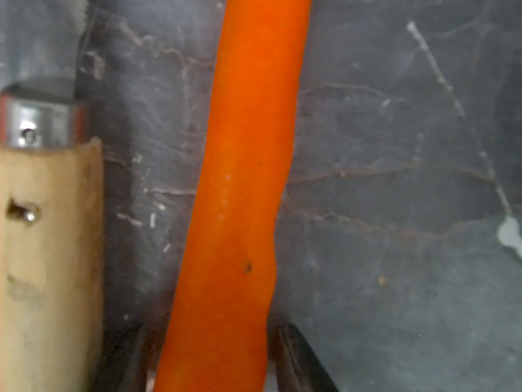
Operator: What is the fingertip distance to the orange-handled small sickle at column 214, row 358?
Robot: 0.018 meters
